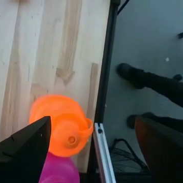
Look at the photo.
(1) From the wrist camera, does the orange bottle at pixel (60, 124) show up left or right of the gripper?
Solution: left
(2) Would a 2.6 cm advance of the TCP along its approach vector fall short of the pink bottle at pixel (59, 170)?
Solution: yes
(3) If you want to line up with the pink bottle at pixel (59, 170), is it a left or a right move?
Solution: left
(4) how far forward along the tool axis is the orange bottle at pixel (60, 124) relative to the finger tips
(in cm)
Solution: about 3.9 cm
